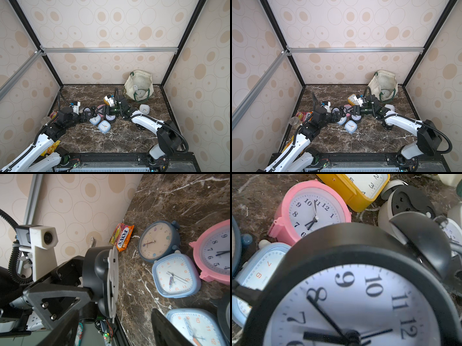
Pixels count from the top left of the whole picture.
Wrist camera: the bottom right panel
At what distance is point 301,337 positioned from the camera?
8.4cm

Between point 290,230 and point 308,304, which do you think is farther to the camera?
point 290,230

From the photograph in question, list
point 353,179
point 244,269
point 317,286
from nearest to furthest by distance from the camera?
point 317,286, point 244,269, point 353,179

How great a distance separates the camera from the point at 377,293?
0.265 feet

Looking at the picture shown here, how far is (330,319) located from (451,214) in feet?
1.655

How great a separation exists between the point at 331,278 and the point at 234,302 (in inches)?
7.16

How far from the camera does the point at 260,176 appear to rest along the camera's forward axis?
312 mm

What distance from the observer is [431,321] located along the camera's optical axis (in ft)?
0.276

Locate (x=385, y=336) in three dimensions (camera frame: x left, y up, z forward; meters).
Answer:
(-0.014, -0.026, 0.086)

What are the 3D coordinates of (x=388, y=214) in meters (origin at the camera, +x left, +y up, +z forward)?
(-0.071, 0.075, 0.364)

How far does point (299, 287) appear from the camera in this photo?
3.11 inches

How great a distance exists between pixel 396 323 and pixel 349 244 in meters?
0.033

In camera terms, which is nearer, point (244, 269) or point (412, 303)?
point (412, 303)

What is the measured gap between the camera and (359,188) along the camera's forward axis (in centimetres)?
36.5

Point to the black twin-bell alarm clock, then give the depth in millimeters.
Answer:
(353, 334), 85 millimeters

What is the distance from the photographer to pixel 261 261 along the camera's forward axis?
0.251 meters

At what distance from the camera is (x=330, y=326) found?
3.30 inches

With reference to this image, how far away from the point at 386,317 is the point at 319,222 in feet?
0.807
